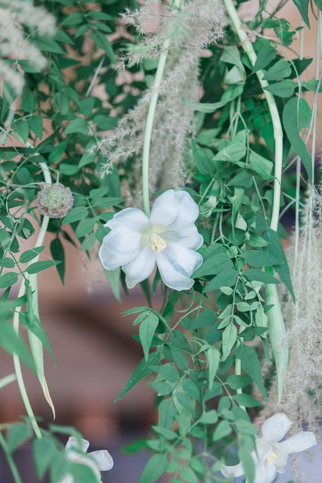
- 4.7cm of clearance, enough for the seed pod?
- Yes.
- Planning a pinch grasp on the white flower @ (155, 241): how wide is it? Round it. Use a full sentence.
- The breadth of the white flower @ (155, 241) is about 8cm.
- How wide is the white petal @ (174, 210), for grasping purposes? Round it. Use a full sentence.
- The true width of the white petal @ (174, 210) is 4cm.
